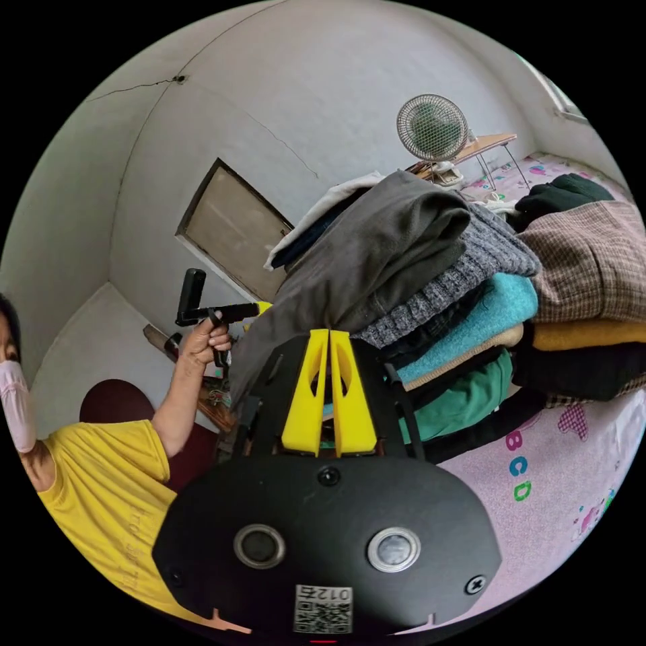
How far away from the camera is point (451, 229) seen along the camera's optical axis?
0.165 meters

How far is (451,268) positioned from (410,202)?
0.298ft

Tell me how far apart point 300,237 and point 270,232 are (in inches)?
58.06

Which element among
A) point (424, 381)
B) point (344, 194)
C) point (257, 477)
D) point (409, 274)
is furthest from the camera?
point (344, 194)

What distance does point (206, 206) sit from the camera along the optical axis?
1.624 meters

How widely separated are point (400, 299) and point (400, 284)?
1.9cm

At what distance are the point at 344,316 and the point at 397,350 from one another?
0.312 ft

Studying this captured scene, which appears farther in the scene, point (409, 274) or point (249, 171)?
point (249, 171)

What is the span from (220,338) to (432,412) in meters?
0.462

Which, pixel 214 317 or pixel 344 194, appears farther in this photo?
pixel 344 194

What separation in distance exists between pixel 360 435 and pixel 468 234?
0.279m

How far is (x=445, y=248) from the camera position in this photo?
0.181 metres

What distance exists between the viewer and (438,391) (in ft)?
1.106

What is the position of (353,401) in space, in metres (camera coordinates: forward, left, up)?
(0.073, -0.012, -0.030)

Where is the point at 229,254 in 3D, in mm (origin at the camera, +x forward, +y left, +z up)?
(2071, 1183, 922)

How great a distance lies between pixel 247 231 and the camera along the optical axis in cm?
186.0

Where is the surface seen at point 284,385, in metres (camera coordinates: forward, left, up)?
(0.079, 0.018, -0.025)

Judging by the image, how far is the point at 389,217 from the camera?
19.7 centimetres

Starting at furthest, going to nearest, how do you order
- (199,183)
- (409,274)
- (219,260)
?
(219,260)
(199,183)
(409,274)

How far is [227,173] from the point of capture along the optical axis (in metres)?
1.387

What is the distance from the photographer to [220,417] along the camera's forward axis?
2.548m

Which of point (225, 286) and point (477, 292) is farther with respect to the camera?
point (225, 286)

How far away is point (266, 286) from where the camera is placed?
2378 mm
